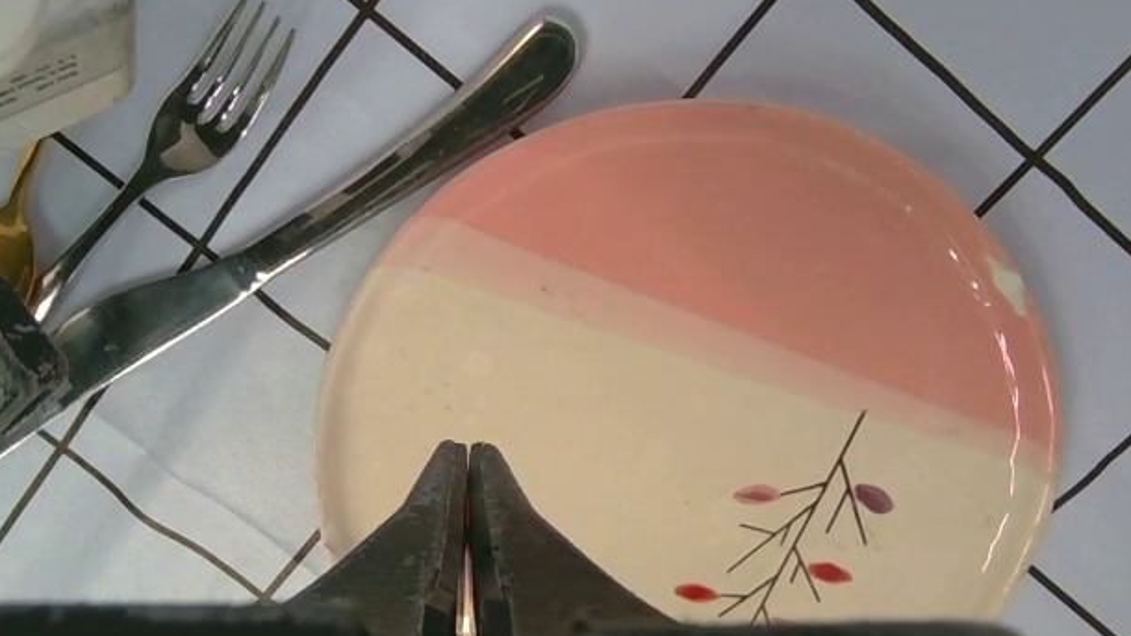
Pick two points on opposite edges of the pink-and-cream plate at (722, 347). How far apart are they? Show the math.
True size ≈ 20.0 cm
Edge pixels: (355, 296), (1061, 422)
Size in the image = √((1061 − 355)² + (422 − 296)²) = 717 px
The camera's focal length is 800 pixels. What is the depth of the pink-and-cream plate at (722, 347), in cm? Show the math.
Distance from the camera = focal length × true size / size in the image = 800 × 20.0 / 717 = 22.3 cm
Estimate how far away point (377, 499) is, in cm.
24.3
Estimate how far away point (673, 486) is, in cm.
23.7
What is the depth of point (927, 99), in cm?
21.1
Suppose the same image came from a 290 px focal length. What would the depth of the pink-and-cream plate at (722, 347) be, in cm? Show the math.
Distance from the camera = focal length × true size / size in the image = 290 × 20.0 / 717 = 8.1 cm
